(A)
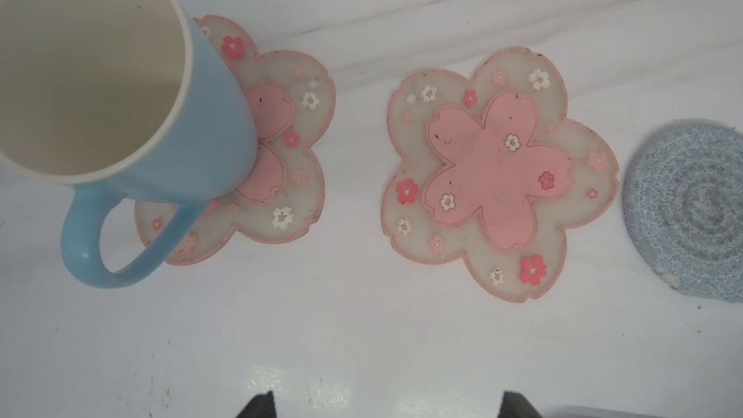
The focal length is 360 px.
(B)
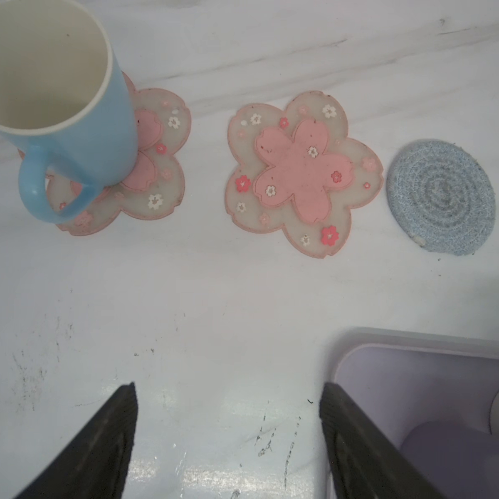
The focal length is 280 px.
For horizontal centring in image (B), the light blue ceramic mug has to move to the right.
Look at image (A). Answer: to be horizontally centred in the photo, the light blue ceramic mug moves right.
